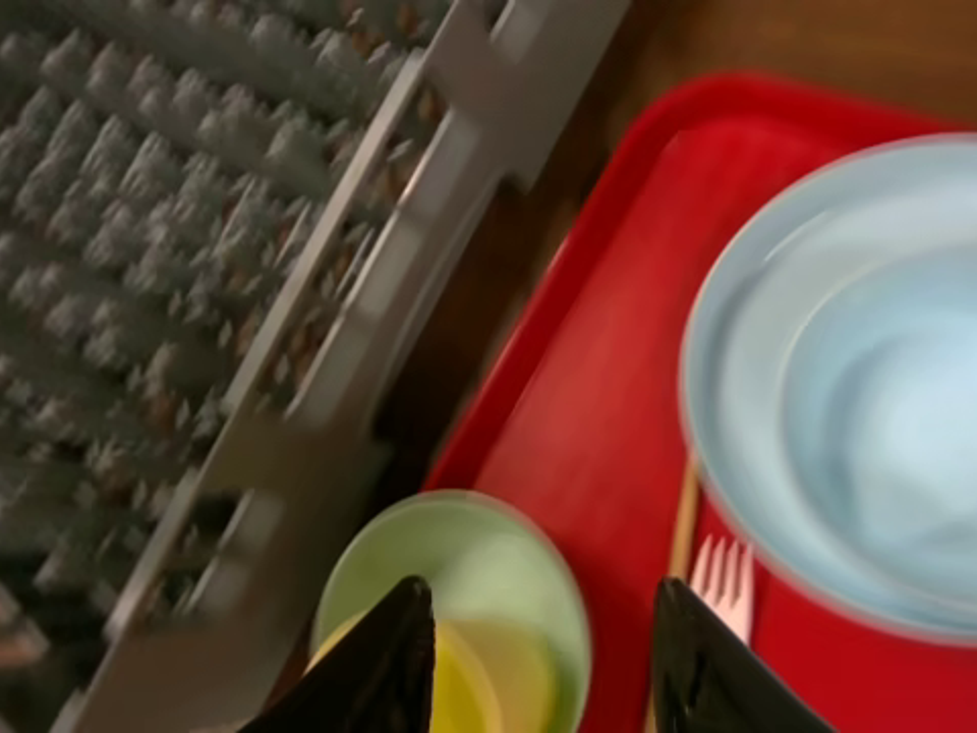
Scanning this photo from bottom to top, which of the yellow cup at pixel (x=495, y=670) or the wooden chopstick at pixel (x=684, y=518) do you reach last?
the wooden chopstick

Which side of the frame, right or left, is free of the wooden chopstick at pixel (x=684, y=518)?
left

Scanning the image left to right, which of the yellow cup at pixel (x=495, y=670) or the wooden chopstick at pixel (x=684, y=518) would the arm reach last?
the wooden chopstick

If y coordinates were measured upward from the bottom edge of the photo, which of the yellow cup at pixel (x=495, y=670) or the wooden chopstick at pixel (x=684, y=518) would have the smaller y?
the yellow cup

